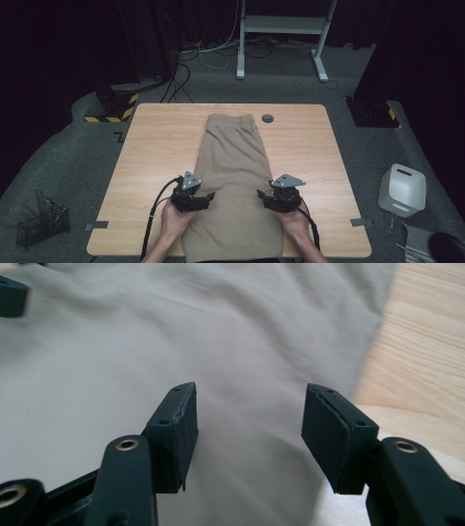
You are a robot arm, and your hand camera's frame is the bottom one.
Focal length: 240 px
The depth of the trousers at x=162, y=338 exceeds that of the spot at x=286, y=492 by 50 millimetres.
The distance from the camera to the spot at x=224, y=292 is 192 millimetres.
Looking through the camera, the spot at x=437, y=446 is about 133 millimetres away.
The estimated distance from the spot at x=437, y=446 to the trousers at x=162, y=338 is 178 millimetres.
